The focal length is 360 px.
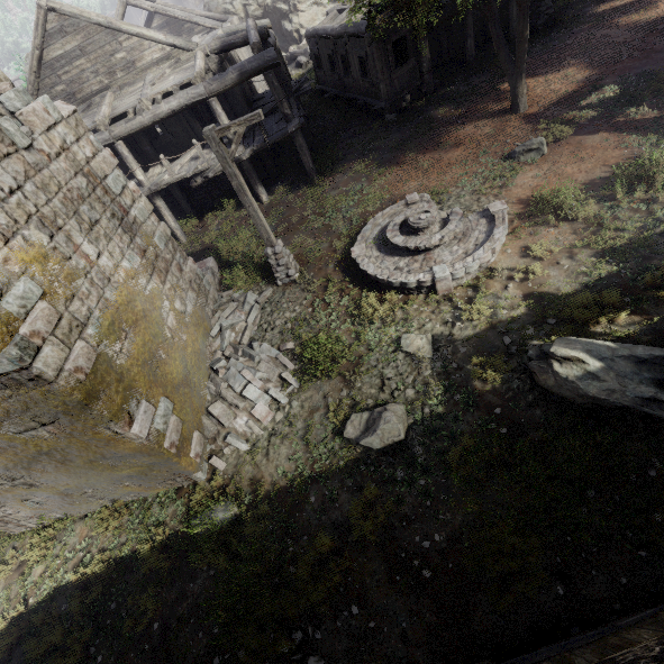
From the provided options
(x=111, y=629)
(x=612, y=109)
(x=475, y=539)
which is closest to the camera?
(x=475, y=539)

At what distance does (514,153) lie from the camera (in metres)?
11.3

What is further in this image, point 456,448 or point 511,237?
point 511,237

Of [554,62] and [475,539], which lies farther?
[554,62]

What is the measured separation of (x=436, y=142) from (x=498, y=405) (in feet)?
36.5

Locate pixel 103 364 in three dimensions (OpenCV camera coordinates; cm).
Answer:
(-417, 60, 648)

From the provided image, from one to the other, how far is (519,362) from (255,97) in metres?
18.8

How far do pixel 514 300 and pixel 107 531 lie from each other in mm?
10850

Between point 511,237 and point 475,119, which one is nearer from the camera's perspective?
point 511,237

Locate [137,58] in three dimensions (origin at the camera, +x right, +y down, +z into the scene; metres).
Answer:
(-7.80, -10.95, 14.19)

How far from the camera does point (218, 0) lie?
31.3 metres

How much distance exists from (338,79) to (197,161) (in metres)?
10.4

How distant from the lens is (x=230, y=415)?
29.0 feet

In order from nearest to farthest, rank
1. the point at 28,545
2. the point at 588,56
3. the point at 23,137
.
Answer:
1. the point at 23,137
2. the point at 28,545
3. the point at 588,56

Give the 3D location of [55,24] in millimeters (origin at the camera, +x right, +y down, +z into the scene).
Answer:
(-10371, -11541, 13188)

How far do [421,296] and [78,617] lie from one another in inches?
405

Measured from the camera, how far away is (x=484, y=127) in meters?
13.2

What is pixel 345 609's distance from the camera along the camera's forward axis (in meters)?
5.74

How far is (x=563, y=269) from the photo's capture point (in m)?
8.25

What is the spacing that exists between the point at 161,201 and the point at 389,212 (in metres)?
10.3

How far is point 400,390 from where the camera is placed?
784cm

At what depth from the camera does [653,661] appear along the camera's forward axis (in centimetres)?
236

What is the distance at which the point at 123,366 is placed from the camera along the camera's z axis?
22.7 feet
